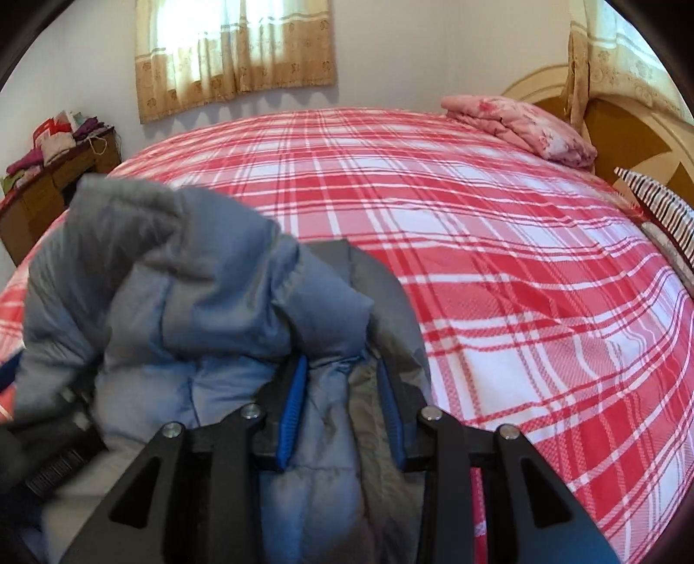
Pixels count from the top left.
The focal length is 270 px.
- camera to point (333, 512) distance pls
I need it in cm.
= 6.9
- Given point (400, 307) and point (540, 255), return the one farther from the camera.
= point (540, 255)
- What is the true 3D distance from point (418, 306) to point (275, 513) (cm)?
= 15.1
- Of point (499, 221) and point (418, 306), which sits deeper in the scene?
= point (499, 221)
